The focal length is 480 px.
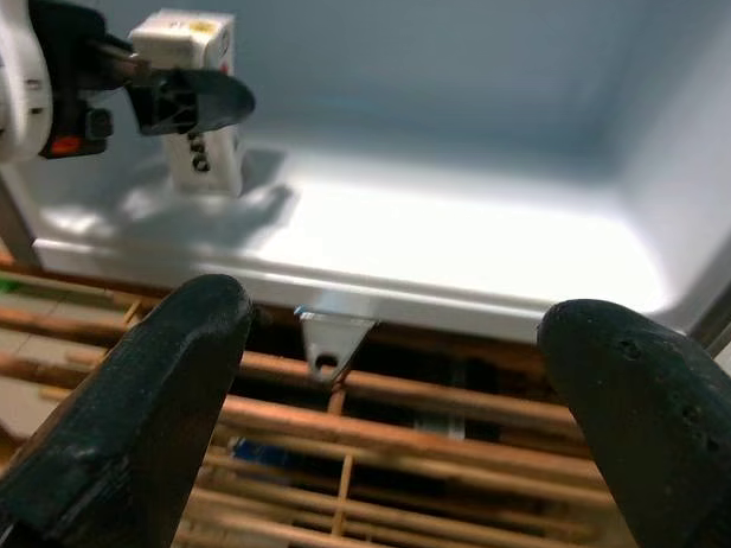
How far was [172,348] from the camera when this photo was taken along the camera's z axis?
0.068 m

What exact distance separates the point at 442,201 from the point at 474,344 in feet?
0.289

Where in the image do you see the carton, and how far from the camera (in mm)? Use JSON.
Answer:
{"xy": [216, 163], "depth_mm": 280}

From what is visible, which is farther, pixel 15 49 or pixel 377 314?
pixel 377 314

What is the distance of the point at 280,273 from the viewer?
0.254m

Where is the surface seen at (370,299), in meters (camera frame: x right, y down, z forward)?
(0.002, 0.013, 0.252)

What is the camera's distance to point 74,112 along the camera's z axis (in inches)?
7.42

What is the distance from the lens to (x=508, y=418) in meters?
0.233

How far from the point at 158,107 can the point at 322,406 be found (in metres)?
0.163

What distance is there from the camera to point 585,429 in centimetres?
8.9

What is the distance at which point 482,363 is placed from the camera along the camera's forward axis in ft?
0.865

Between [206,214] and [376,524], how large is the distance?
0.279m

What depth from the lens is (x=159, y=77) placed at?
20.2cm

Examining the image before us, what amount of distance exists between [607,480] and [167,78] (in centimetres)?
21.4

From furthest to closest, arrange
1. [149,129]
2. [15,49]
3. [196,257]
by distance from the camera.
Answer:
[196,257] > [149,129] > [15,49]

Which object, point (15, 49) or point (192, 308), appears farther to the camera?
point (15, 49)

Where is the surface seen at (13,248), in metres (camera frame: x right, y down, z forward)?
(-0.202, -0.015, 0.270)

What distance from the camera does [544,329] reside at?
0.100 metres
